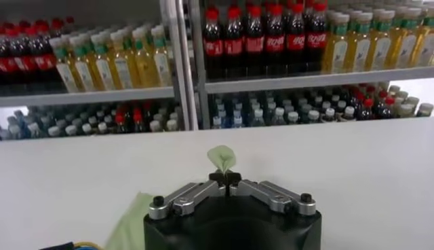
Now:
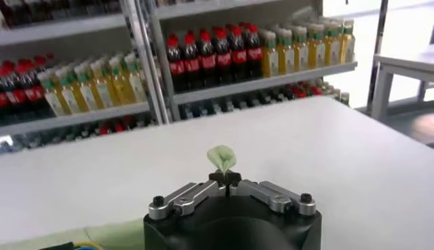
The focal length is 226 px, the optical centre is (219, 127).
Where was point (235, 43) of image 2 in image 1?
[293, 25]
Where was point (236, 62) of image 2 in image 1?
[290, 49]
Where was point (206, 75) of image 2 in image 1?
[249, 61]
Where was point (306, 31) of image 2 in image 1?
[393, 16]
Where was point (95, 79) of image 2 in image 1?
[114, 53]
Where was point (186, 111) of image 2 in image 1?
[216, 102]
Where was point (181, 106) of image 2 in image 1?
[211, 95]
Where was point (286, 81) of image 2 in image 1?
[349, 81]
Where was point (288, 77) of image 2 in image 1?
[353, 76]
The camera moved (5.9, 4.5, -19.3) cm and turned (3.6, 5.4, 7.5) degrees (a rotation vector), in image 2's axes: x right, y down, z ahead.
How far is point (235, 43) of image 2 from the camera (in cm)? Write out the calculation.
Match in image 1: (293, 25)
Lens distortion: small
Corrected for the turn = (293, 25) rotated by (-3.6, -5.4, -7.5) degrees = (256, 37)
Parallax in x = 256 - 235 = 21 px
Pixels from centre = 256 - 219 = 37 px
Depth = (focal length × move right - pixels from centre × move ahead) / parallax = (226 × 5.9 - 37 × (-19.3)) / 21 = (1333.4 - (-714.1)) / 21 = 2047.5 / 21 = 97.5 cm
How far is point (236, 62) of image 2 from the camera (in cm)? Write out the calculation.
Match in image 1: (290, 49)
Lens distortion: small
Corrected for the turn = (290, 49) rotated by (-3.6, -5.4, -7.5) degrees = (257, 59)
Parallax in x = 257 - 236 = 21 px
Pixels from centre = 257 - 219 = 38 px
Depth = (focal length × move right - pixels from centre × move ahead) / parallax = (226 × 5.9 - 38 × (-19.3)) / 21 = (1333.4 - (-733.4)) / 21 = 2066.8 / 21 = 98.4 cm
